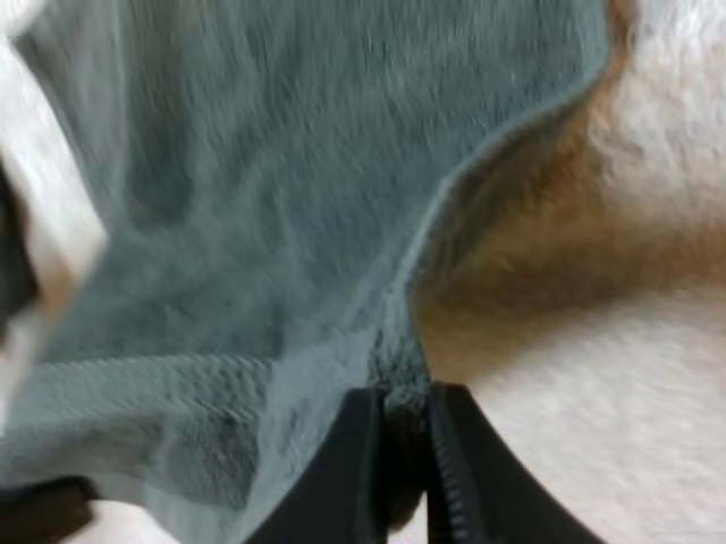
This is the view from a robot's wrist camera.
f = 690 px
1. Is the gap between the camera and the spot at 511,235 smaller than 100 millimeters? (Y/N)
N
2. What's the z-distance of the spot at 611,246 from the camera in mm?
196
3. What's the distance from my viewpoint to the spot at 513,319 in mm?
227
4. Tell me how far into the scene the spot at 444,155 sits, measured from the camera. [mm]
225
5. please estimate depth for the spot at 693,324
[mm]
189
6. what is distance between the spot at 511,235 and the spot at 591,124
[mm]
42
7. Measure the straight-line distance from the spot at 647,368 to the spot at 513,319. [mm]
44
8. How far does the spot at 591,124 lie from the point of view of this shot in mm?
194
